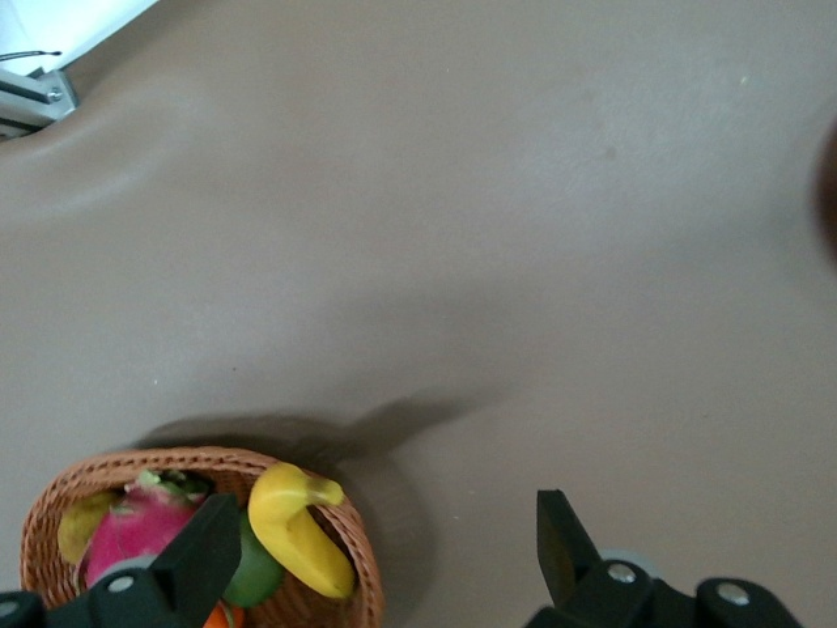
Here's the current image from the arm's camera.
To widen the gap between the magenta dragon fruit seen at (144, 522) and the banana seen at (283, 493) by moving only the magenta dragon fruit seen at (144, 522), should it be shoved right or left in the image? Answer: left
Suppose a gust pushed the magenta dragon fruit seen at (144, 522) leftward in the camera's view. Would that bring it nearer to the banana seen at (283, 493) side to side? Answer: no
